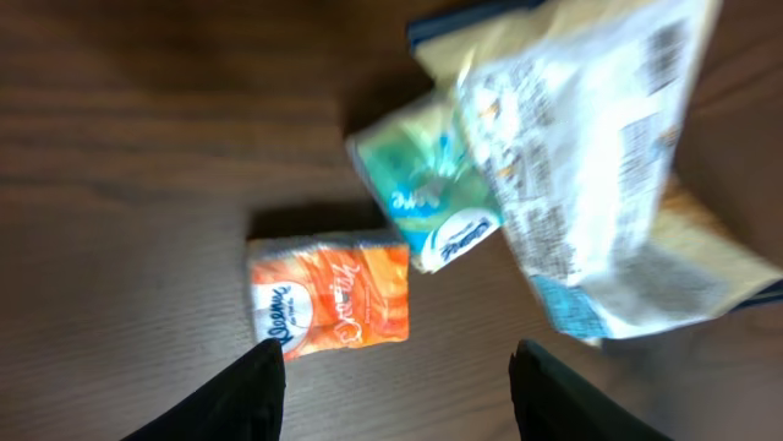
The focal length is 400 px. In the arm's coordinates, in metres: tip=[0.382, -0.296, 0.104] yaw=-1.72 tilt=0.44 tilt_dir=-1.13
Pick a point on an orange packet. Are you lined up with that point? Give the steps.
Orange packet: at (327, 277)
Spot straight below the gripper: (320, 259)
Gap right in the picture ≈ 0.002 m
Gap up in the picture ≈ -0.009 m
Picture right, in the arm's axes = (cos(yaw), sin(yaw)) = (cos(-1.72), sin(-1.72)) = (-0.149, -0.989)
Picture up, in the arm's axes = (-sin(yaw), cos(yaw)) = (0.989, -0.149)
Move = gap right * picture right + gap up * picture up = 0.002 * (-0.149, -0.989) + (-0.009) * (0.989, -0.149) = (-0.009, -0.001) m
Goal = tip + move = (0.382, -0.296) + (-0.009, -0.001) = (0.373, -0.297) m
Distance to move = sqrt((-0.009)^2 + (-0.001)^2) = 0.009 m
Lined up (within 0.02 m)? 0.009 < 0.02, so yes
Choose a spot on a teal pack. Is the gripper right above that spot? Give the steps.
Teal pack: at (425, 183)
Spot straight below the gripper: (320, 259)
Gap right in the picture ≈ 0.046 m
Gap up in the picture ≈ 0.032 m
Picture right, in the arm's axes = (cos(yaw), sin(yaw)) = (cos(-1.72), sin(-1.72)) = (-0.149, -0.989)
Picture up, in the arm's axes = (-sin(yaw), cos(yaw)) = (0.989, -0.149)
Move = gap right * picture right + gap up * picture up = 0.046 * (-0.149, -0.989) + 0.032 * (0.989, -0.149) = (0.025, -0.050) m
Goal = tip + move = (0.382, -0.296) + (0.025, -0.050) = (0.407, -0.346) m
Distance to move = sqrt(0.025^2 + (-0.050)^2) = 0.056 m
Lined up (within 0.02 m)? 0.056 >= 0.02, so no
